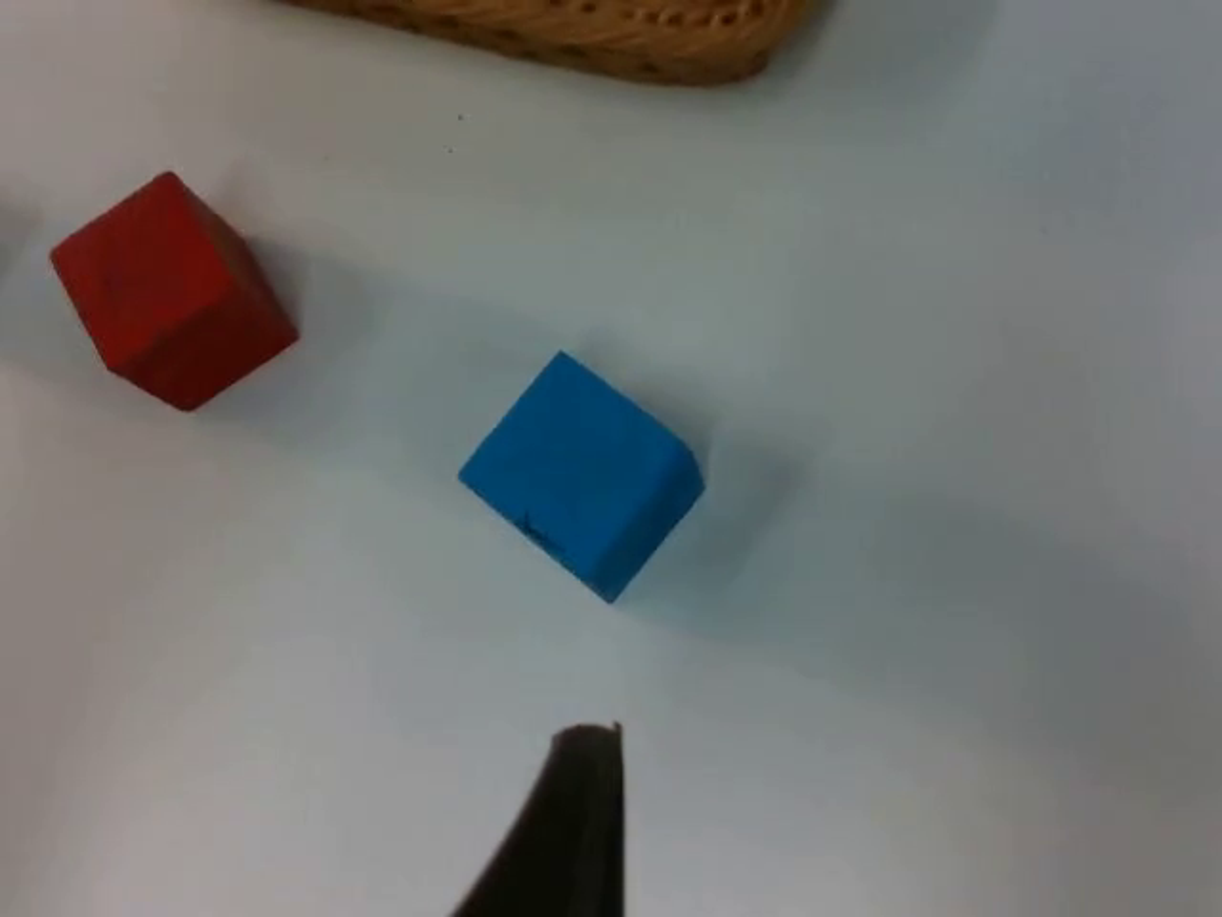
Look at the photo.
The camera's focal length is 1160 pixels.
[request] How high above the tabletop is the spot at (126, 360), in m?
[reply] 0.047 meters
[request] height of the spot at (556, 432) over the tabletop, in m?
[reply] 0.048 meters
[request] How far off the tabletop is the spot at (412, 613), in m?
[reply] 0.000 meters
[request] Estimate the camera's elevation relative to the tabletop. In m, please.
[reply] 0.362 meters
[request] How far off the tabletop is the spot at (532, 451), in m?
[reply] 0.048 meters
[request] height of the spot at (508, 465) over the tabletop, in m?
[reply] 0.048 meters
